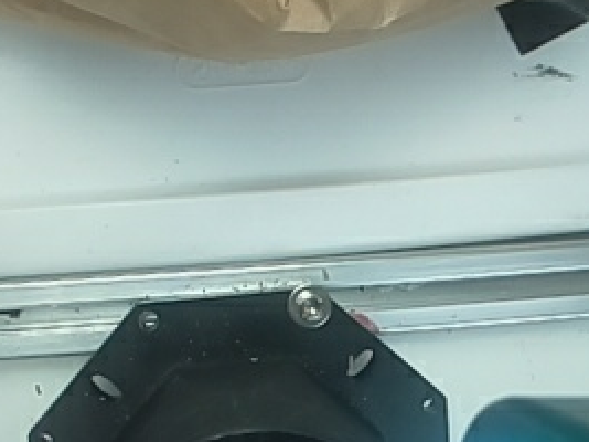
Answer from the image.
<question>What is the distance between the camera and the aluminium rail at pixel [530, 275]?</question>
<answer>27.6 centimetres.</answer>
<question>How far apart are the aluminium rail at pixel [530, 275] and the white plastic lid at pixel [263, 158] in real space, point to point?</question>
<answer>10.4 centimetres.</answer>
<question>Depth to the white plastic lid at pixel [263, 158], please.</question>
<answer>26.4 centimetres.</answer>
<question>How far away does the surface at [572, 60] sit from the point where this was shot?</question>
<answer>28.1 centimetres.</answer>
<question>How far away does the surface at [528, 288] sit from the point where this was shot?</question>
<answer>27.6 centimetres.</answer>
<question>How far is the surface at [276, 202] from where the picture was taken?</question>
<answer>26.3 centimetres.</answer>
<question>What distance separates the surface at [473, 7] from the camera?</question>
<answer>17.4 centimetres.</answer>
